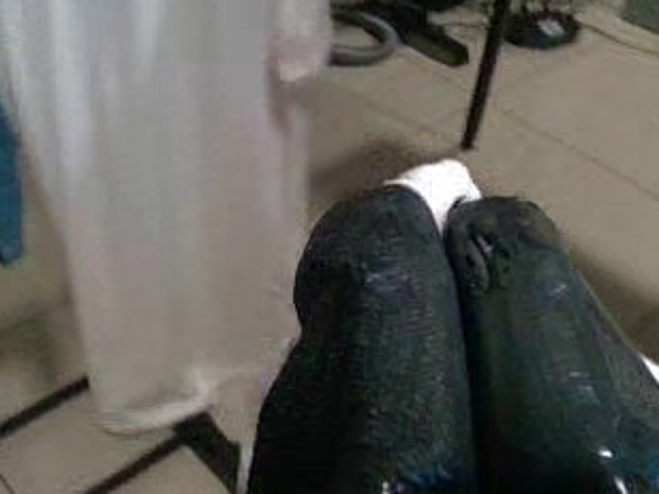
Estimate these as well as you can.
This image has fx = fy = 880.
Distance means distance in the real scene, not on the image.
What's the straight distance from the spot at (35, 426) over to the spot at (48, 22)?
=> 53.8 cm
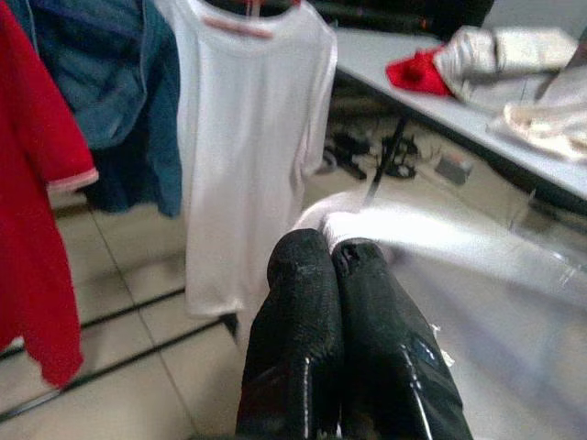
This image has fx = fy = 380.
What's the straight distance from the spot at (31, 55) over to the spot at (46, 195)?
=> 16.5 cm
